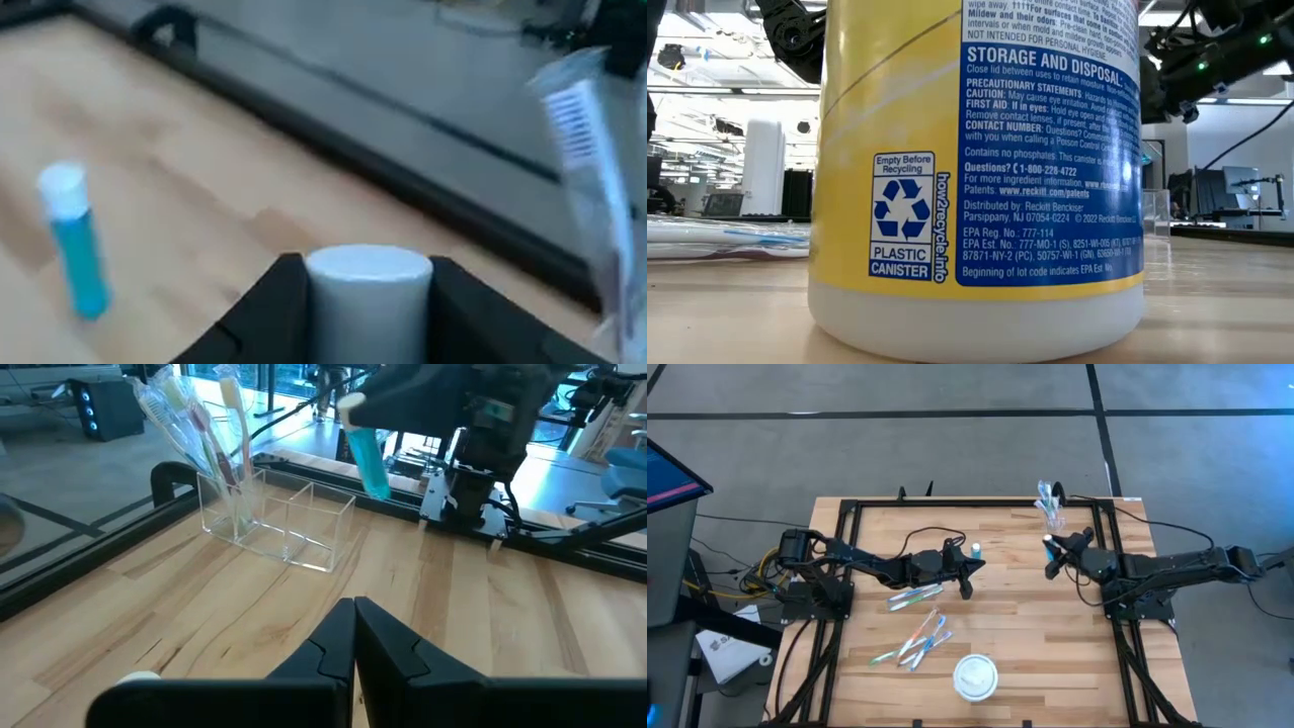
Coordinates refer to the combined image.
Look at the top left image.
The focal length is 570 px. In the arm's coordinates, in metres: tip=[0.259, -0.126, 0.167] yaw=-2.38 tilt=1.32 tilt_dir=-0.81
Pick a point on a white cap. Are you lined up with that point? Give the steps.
White cap: pixel (368, 294)
Spot straight below the gripper: (366, 278)
Gap right in the image ≈ -0.002 m
Gap up in the image ≈ -0.016 m
Image right, in the arm's axes = (cos(yaw), sin(yaw)) = (cos(-2.38), sin(-2.38)) = (-0.724, -0.690)
Image up, in the arm's axes = (-sin(yaw), cos(yaw)) = (0.690, -0.724)
Move = gap right * image right + gap up * image up = -0.002 * (-0.724, -0.690) + (-0.016) * (0.690, -0.724) = (-0.010, 0.013) m
New position = tip + move = (0.259, -0.126) + (-0.010, 0.013) = (0.249, -0.113) m
Distance to move = sqrt((-0.010)^2 + 0.013^2) = 0.016 m
Lined up (within 0.02 m)? 0.016 < 0.02, so yes
